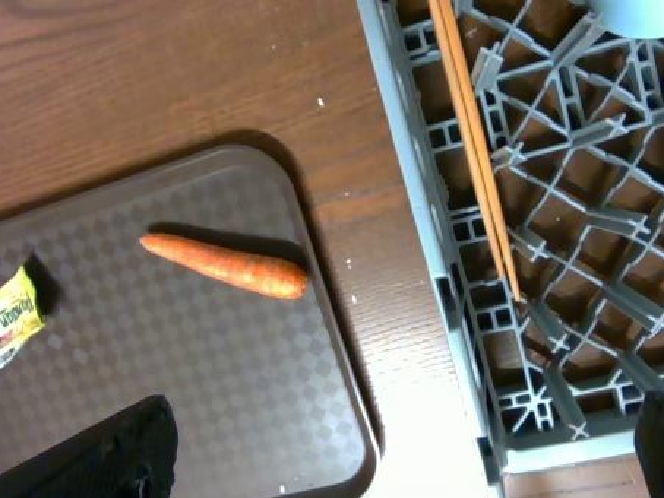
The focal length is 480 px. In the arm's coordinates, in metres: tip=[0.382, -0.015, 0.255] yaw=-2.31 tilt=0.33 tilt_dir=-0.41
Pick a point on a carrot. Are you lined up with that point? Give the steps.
Carrot: at (263, 275)
Where the gripper would land: (430, 289)
Gap right in the image ≈ -0.124 m
Gap up in the image ≈ -0.006 m (measured in the arm's xy plane; from this camera angle, the point appears above the landing spot)
Image right, in the arm's axes = (cos(yaw), sin(yaw)) = (cos(-2.31), sin(-2.31)) = (-0.674, -0.739)
Image up, in the arm's axes = (-sin(yaw), cos(yaw)) = (0.739, -0.674)
Move = gap right × image right + gap up × image up = -0.124 × (-0.674, -0.739) + (-0.006) × (0.739, -0.674) = (0.079, 0.096) m
New position = tip + move = (0.382, -0.015) + (0.079, 0.096) = (0.461, 0.081) m
Distance to move = √(0.079² + 0.096²) = 0.124 m
Lined up (within 0.02 m)? 0.124 ≥ 0.02, so no
